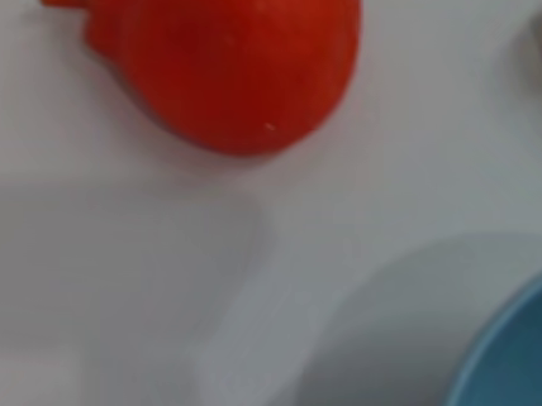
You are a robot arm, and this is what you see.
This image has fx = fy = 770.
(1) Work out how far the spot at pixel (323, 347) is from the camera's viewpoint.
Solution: about 0.236m
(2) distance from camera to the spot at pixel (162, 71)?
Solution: about 0.227m
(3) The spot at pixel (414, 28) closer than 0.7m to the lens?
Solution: yes
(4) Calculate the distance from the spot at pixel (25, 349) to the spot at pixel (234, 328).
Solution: about 0.060m
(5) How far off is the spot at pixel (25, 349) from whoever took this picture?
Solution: about 0.227m
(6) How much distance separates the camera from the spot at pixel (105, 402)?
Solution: about 0.224m
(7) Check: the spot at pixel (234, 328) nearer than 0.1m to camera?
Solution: no
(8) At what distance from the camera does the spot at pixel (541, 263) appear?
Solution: about 0.255m
